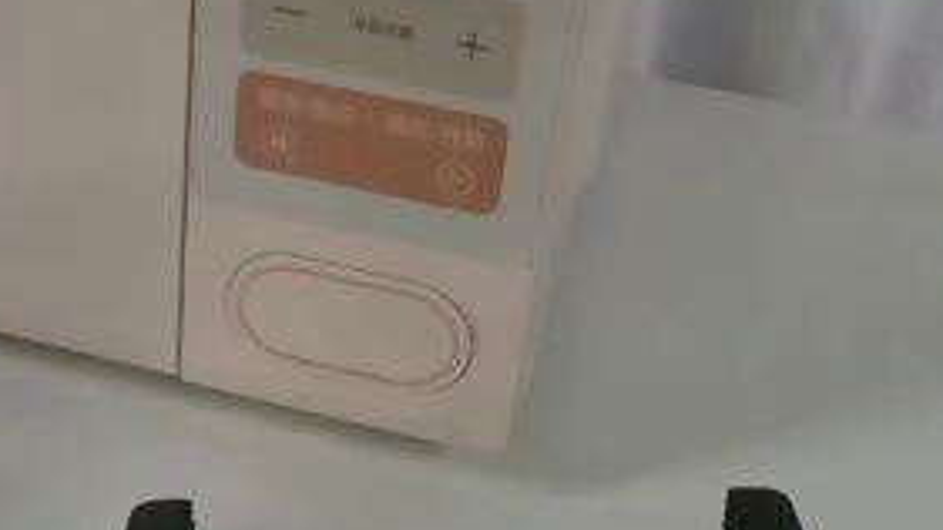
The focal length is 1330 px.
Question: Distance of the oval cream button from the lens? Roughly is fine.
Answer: 30 centimeters.

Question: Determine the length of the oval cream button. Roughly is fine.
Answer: I'd guess 6 centimeters.

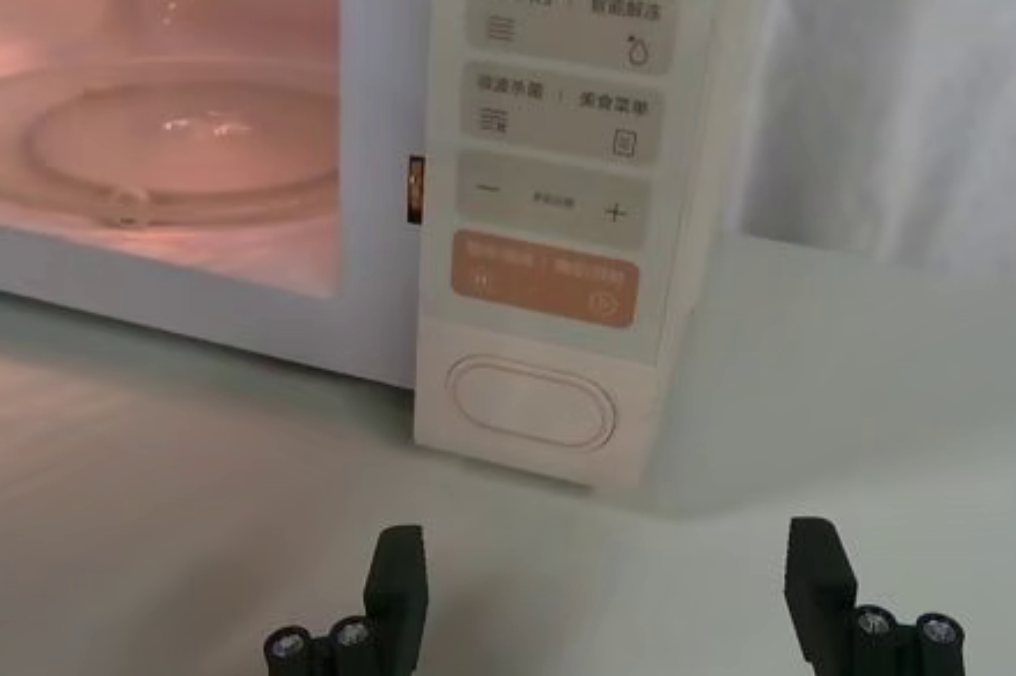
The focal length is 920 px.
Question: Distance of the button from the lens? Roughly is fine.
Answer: 30 centimeters.

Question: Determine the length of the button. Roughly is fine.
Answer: I'd guess 6 centimeters.

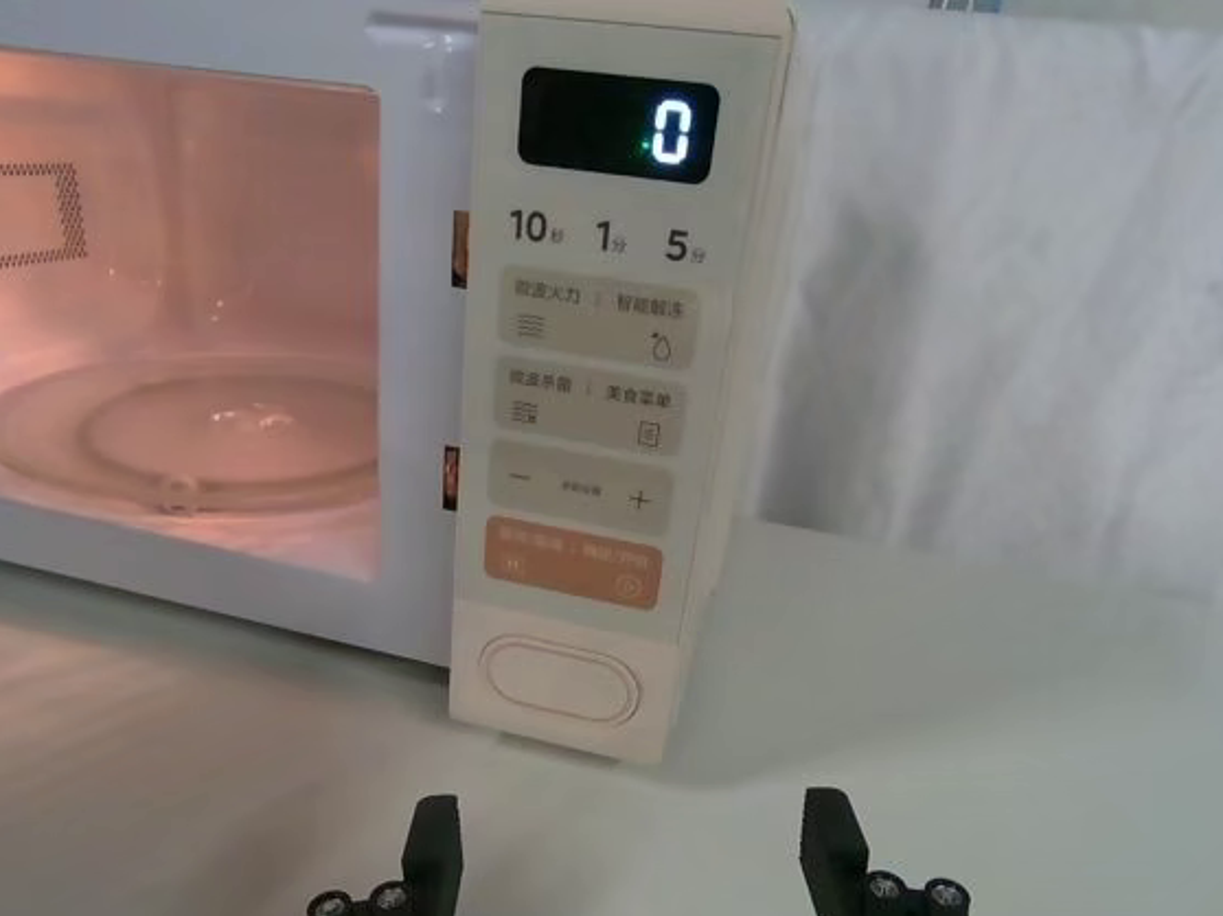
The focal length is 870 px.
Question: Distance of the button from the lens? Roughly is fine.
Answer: 30 centimeters.

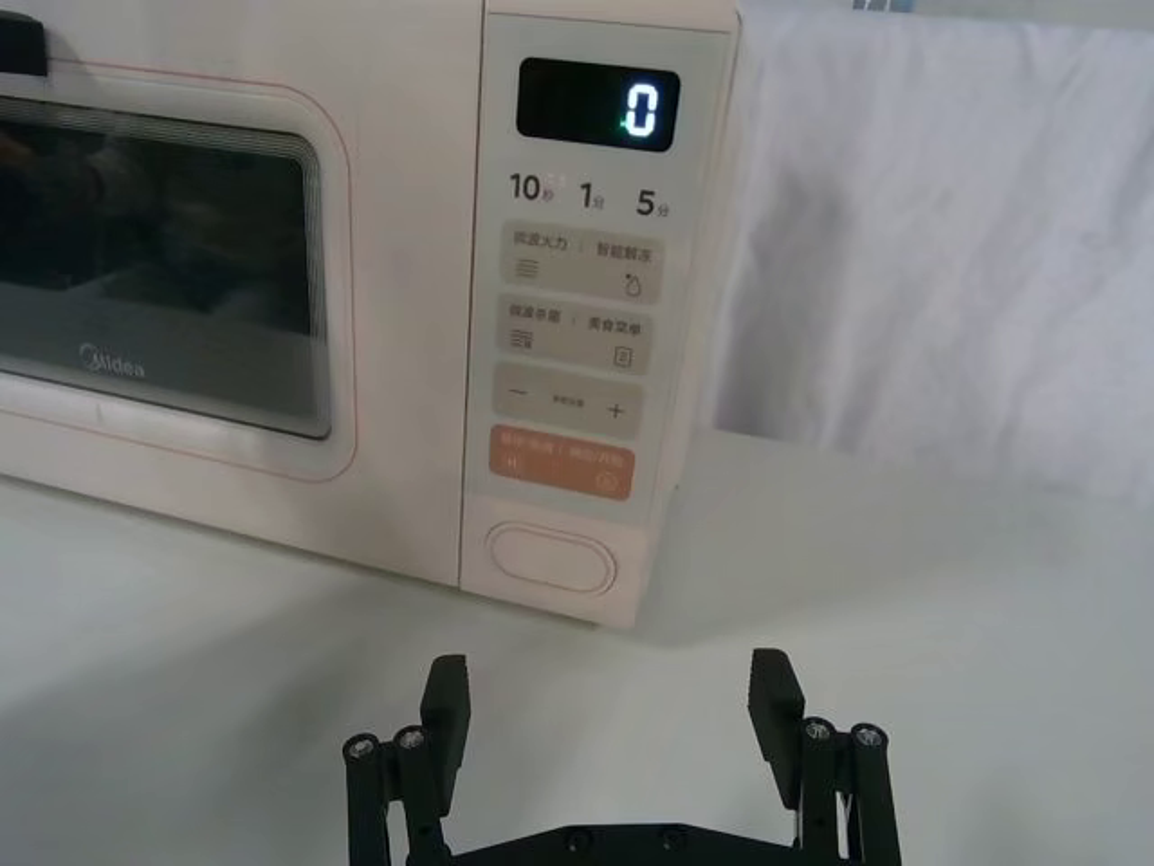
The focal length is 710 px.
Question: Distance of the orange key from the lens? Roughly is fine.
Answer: 29 centimeters.

